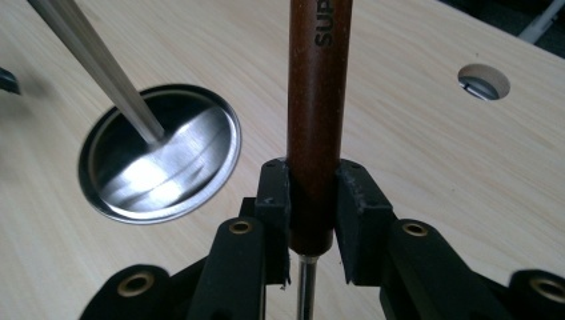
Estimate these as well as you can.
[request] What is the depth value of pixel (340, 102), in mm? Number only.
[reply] 85
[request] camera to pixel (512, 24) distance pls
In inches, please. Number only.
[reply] 50.4
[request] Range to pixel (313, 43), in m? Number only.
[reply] 0.078
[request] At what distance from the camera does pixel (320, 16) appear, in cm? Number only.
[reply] 7.5
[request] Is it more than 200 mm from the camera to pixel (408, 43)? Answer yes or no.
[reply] yes
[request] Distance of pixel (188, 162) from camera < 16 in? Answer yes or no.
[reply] yes
